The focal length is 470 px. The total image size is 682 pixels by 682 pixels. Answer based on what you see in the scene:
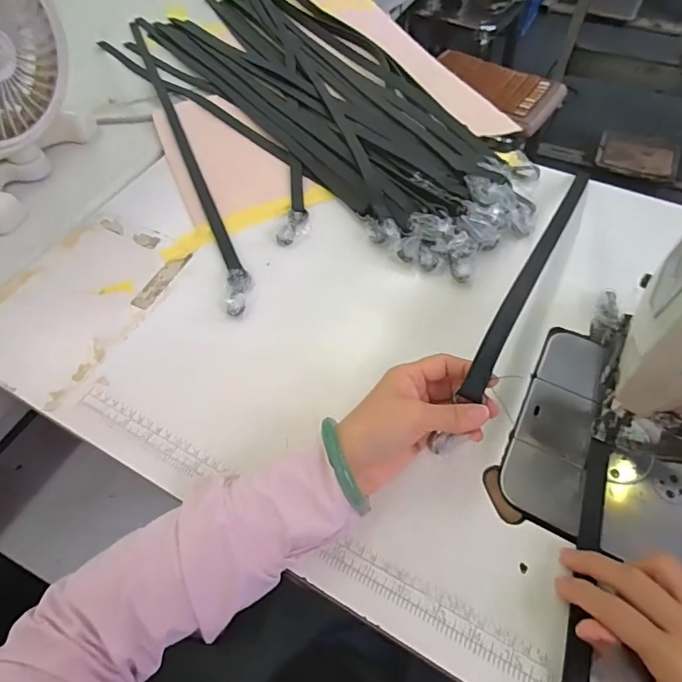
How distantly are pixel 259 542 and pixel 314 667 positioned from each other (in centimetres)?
37.9

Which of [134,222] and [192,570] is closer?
[192,570]

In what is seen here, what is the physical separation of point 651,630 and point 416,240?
348 millimetres

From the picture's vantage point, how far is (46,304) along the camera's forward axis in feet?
1.488

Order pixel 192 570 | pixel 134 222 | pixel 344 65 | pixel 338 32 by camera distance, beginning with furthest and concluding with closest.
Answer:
pixel 338 32, pixel 344 65, pixel 134 222, pixel 192 570

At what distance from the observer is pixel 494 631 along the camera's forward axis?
31.3 centimetres

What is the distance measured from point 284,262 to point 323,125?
0.216m

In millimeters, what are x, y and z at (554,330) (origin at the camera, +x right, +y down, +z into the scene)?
(200, -10, 441)

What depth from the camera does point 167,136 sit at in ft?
2.003

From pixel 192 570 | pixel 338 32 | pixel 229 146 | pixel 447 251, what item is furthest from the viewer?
pixel 338 32

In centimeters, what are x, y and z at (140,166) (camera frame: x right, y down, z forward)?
(-25.8, -22.6, 59.2)

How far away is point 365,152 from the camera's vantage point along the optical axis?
21.07 inches

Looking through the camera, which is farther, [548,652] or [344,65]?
[344,65]

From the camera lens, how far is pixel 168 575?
29.1 cm

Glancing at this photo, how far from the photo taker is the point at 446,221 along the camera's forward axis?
0.467 meters

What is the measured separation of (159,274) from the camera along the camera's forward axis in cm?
48.0

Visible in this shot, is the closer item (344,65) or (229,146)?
(229,146)

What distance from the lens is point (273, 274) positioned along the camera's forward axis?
1.573ft

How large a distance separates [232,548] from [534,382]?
27.9cm

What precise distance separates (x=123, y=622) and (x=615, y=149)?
6.267 feet

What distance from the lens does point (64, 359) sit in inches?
16.61

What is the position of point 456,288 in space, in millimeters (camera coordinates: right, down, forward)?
(114, -52, 464)

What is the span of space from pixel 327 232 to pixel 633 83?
196.4 centimetres
